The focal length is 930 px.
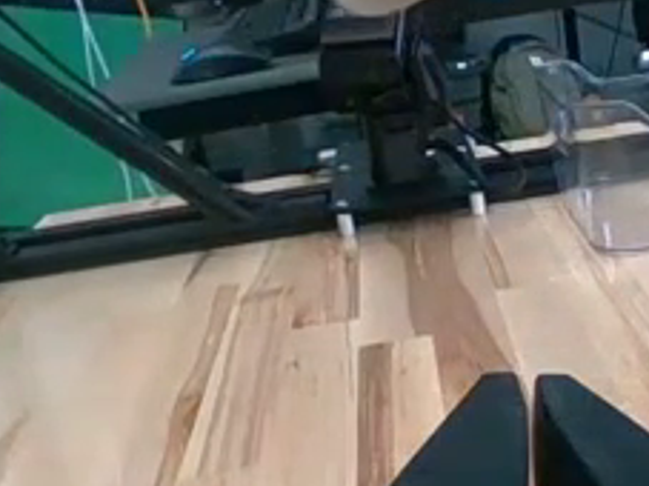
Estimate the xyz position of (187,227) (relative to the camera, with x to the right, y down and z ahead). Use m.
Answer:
(-0.111, -0.013, 0.797)

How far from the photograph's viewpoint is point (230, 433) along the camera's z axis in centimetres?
49.7

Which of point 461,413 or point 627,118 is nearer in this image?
point 461,413

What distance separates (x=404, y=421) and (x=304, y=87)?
2.323 feet

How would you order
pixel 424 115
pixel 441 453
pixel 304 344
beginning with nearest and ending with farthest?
pixel 441 453 < pixel 304 344 < pixel 424 115

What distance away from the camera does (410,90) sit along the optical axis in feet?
2.449

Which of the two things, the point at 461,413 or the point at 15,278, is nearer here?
the point at 461,413

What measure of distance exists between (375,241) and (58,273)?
269mm

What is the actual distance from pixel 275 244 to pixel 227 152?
1.333ft

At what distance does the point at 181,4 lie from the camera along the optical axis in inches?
145.95

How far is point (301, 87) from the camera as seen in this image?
1.118 meters

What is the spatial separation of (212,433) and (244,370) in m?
0.068

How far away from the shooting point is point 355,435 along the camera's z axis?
0.467 metres

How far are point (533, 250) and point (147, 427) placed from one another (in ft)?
0.959

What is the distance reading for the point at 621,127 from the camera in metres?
0.582

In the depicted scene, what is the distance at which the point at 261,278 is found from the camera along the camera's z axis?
2.309 ft

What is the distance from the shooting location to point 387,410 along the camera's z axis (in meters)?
0.485

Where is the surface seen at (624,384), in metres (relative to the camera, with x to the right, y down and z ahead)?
(0.153, 0.072, 0.456)

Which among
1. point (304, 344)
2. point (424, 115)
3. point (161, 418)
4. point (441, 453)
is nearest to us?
point (441, 453)

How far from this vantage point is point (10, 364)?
2.094 ft

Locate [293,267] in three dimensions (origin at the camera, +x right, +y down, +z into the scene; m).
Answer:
(-0.021, 0.018, 0.710)

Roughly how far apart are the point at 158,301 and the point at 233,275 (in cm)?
5.7

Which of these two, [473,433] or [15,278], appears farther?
[15,278]
